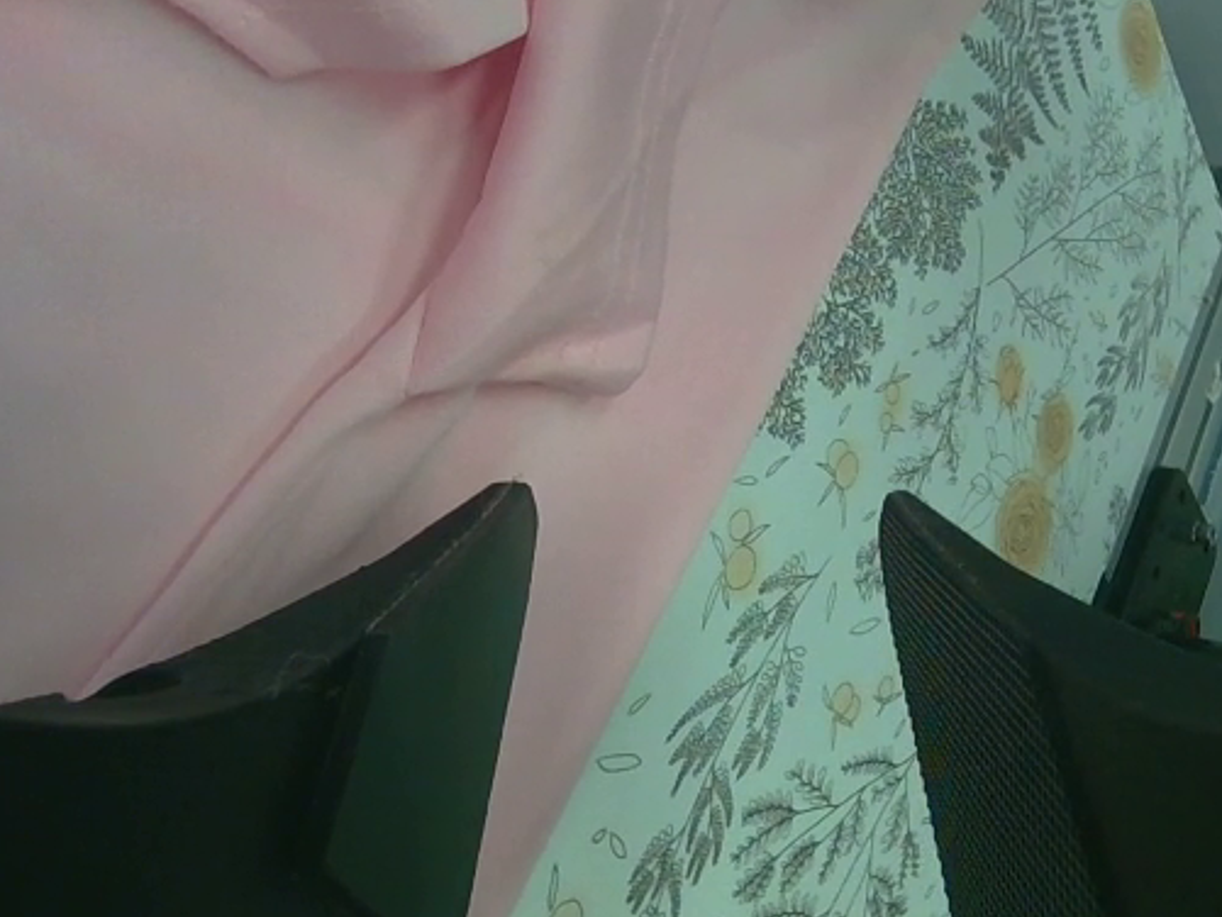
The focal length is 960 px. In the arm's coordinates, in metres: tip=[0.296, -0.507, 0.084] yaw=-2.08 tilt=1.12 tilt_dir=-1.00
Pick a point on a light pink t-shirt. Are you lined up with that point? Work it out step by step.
Light pink t-shirt: pixel (191, 167)
Going straight down, the gripper lands at: (488, 491)
Error right in the image ≈ -0.058 m
Error up in the image ≈ 0.054 m
Image right, in the arm's axes = (cos(yaw), sin(yaw)) = (cos(-2.08), sin(-2.08)) = (-0.487, -0.873)
Image up, in the arm's axes = (-sin(yaw), cos(yaw)) = (0.873, -0.487)
Move = error right × image right + error up × image up = -0.058 × (-0.487, -0.873) + 0.054 × (0.873, -0.487) = (0.075, 0.024) m
New position = tip + move = (0.296, -0.507) + (0.075, 0.024) = (0.371, -0.483) m
Length of the move = √(0.075² + 0.024²) = 0.079 m
Lined up (within 0.02 m)? 0.079 ≥ 0.02, so no
